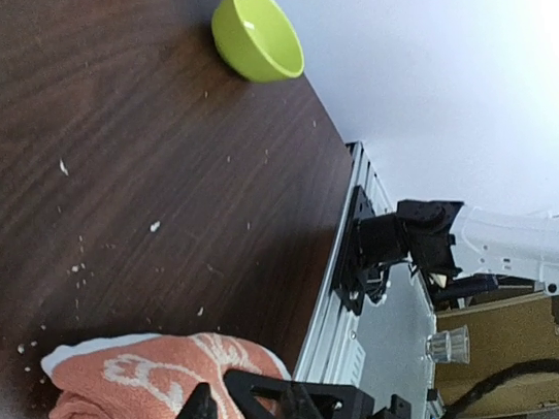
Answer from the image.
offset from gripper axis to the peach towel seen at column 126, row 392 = left by 4.9 centimeters and down by 2.6 centimeters
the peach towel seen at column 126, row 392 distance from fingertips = 5.8 centimeters
